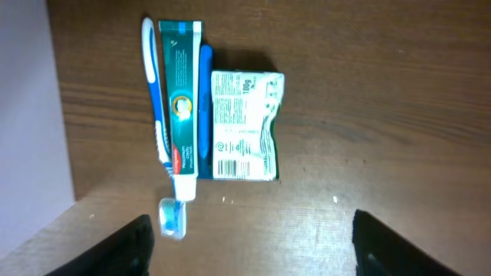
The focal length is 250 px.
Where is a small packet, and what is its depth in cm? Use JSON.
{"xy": [246, 91], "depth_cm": 18.5}
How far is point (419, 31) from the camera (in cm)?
21.1
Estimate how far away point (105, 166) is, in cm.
22.5
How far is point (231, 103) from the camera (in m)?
0.19
